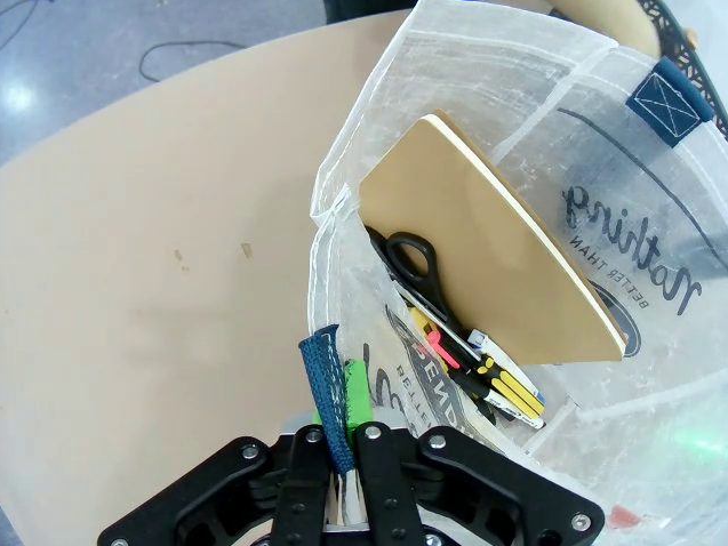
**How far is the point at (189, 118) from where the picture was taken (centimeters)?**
34.4 cm

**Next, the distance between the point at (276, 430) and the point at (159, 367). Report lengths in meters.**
0.112 m

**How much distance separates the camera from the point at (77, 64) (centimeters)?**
119.2 cm

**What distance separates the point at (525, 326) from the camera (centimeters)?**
22.2 cm

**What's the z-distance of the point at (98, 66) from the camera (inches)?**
47.6 in

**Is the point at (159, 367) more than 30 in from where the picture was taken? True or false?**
false

